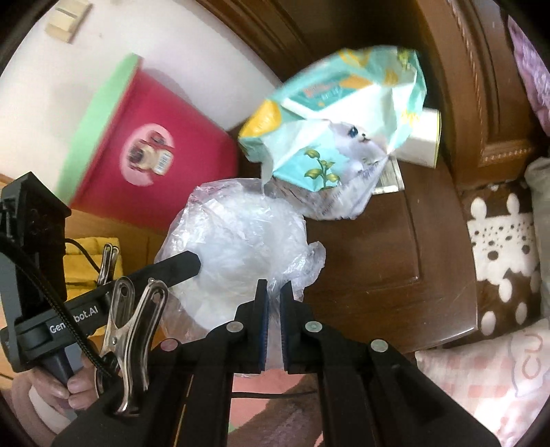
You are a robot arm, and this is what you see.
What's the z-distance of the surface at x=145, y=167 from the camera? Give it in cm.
The camera is 21.4 cm from the surface at x=145, y=167.
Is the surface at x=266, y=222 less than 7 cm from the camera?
nope
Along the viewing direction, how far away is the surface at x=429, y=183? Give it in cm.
That's 16.1 cm.
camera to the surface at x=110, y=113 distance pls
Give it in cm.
Looks like 14.2 cm.
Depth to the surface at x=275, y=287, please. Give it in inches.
Around 4.7 in.
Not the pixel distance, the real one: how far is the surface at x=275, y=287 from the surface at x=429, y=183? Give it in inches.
I get 6.8 in.
